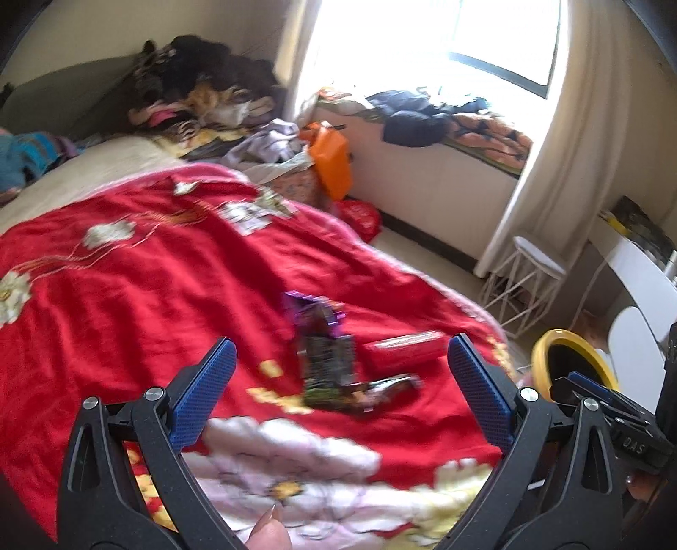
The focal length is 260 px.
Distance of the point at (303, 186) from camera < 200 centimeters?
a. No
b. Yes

b

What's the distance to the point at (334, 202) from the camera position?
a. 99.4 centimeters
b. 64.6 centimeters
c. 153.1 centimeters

c

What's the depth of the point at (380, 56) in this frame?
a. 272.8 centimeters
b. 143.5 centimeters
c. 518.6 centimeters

b

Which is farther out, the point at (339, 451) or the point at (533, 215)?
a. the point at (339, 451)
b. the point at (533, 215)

b

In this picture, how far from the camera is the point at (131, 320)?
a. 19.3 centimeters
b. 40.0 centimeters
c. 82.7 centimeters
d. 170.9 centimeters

a

